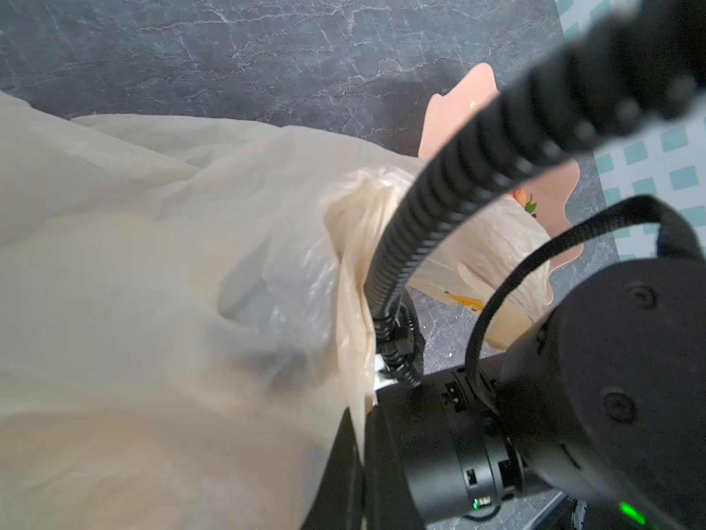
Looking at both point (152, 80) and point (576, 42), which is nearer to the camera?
point (576, 42)

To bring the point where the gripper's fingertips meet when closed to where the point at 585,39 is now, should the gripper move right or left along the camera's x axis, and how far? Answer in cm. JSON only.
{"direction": "right", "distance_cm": 2.6}

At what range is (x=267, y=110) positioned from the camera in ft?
0.932

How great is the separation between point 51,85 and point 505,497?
1.220 ft

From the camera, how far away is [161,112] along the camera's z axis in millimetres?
246

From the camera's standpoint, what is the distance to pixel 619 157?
1.753ft

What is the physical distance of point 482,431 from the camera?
13.1 centimetres

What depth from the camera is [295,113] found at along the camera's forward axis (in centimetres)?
29.6

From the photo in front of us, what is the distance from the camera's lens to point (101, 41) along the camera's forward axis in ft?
0.767

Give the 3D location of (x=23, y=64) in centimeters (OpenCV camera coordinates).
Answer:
(-23.6, -13.4, 21.3)

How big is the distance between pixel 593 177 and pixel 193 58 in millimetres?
635

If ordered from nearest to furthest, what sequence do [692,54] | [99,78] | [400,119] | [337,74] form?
1. [692,54]
2. [99,78]
3. [337,74]
4. [400,119]

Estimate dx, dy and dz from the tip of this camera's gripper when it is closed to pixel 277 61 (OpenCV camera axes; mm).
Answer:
(-77, -239, 197)

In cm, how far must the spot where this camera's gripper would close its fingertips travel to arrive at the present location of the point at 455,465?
6.2

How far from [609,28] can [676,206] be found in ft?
2.244

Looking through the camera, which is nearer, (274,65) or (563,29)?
(274,65)

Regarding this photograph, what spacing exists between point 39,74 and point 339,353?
11.68 inches

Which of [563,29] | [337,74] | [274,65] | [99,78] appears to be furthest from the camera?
[563,29]

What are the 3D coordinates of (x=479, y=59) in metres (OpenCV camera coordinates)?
(0.185, -0.281, 0.423)

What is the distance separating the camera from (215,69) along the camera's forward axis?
0.267 meters

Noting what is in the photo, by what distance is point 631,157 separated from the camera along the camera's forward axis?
20.48 inches

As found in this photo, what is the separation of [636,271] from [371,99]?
12.36 inches

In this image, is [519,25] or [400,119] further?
[519,25]

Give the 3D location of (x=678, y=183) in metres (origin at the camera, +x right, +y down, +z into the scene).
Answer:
(0.538, -0.125, 0.475)

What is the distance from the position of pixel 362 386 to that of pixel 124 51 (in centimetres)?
31.0

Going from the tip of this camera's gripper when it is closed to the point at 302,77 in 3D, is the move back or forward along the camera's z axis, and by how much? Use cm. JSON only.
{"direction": "forward", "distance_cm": 20.6}

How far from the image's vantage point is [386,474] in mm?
68
